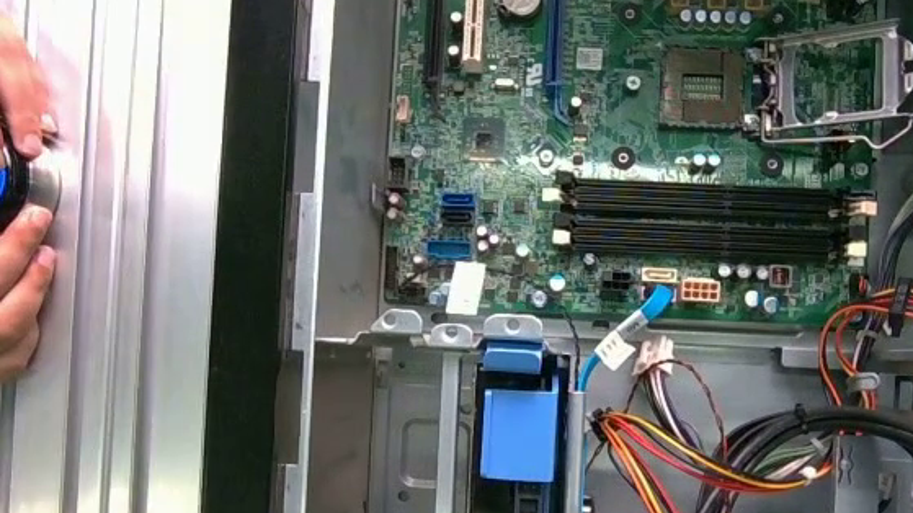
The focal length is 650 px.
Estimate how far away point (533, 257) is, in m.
0.327
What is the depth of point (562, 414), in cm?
19.8
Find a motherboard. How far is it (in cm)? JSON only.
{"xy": [585, 90], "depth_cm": 32.8}
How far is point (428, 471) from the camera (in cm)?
34.2
